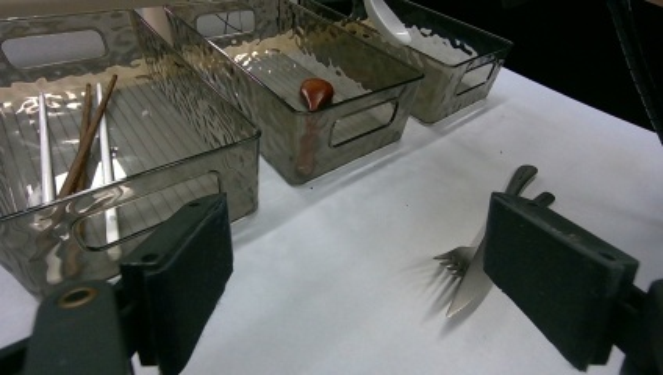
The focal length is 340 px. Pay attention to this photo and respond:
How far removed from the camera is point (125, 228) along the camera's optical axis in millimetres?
245

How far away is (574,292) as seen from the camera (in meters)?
0.067

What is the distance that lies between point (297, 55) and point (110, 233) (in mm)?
341

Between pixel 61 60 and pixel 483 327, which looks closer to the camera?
pixel 483 327

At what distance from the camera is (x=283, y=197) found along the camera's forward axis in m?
0.293

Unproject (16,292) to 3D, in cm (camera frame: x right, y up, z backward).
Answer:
(-19.1, -6.4, -20.4)

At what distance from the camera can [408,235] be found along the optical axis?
282mm

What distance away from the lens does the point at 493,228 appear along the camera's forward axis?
0.091 m

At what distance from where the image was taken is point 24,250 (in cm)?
17.0

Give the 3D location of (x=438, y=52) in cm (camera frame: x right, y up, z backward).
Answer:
(16.3, 20.6, -51.3)

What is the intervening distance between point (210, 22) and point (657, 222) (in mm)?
542

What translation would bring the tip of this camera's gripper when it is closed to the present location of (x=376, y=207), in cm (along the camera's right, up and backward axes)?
(3.0, -1.0, -18.6)

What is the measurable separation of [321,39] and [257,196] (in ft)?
0.828

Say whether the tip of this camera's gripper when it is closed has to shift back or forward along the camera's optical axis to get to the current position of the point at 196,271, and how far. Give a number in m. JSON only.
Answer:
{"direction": "back", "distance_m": 0.040}

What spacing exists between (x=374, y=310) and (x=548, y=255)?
0.563 ft

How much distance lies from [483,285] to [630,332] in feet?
0.654

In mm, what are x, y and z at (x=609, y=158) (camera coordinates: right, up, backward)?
(342, 36, -414)

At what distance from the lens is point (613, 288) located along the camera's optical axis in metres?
0.061

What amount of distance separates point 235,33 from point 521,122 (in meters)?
0.400

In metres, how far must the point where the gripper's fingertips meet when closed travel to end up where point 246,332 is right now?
0.139

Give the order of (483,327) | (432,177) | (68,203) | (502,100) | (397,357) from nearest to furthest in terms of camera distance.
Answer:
(68,203) < (397,357) < (483,327) < (432,177) < (502,100)

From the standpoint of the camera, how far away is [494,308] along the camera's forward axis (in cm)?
24.3

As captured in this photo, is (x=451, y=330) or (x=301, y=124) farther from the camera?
(x=301, y=124)

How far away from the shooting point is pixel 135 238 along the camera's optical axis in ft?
0.686

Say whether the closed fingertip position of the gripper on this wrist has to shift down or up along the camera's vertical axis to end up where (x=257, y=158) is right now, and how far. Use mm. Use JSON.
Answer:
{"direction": "up", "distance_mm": 28}

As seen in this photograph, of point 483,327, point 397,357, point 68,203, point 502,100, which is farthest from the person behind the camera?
point 502,100
